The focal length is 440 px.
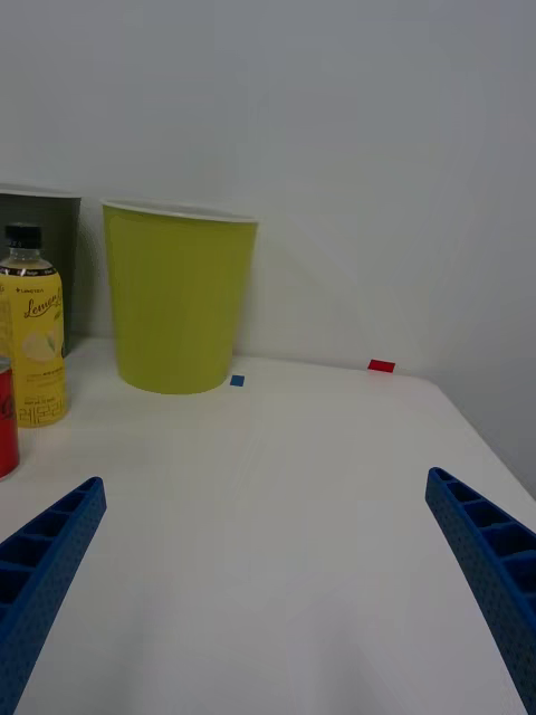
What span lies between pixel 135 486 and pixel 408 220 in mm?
527

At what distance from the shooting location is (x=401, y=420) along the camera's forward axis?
598 millimetres

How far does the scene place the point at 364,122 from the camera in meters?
0.596

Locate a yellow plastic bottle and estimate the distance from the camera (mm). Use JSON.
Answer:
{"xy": [31, 330], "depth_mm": 423}

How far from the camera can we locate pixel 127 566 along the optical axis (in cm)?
31.8

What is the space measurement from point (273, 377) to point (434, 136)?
411 millimetres

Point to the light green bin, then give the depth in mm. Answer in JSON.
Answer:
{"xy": [180, 294], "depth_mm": 520}

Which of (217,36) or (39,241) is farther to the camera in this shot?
(217,36)

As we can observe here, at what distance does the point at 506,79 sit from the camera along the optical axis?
1.884 feet

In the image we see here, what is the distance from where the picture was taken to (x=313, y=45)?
1.831 feet

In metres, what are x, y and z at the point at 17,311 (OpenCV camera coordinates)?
(-0.236, -0.045, 0.411)

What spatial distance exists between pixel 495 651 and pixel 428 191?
1.849 feet

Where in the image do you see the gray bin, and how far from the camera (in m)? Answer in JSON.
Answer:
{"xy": [61, 240], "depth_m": 0.546}

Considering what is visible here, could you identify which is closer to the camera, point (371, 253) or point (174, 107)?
point (174, 107)

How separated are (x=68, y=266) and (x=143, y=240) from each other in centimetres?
16.0

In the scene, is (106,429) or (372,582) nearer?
(372,582)

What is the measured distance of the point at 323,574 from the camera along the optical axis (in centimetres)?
33.6

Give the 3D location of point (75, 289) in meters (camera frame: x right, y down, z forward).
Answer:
(-0.307, -0.110, 0.701)

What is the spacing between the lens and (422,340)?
733 millimetres

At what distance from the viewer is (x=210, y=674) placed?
0.256 meters
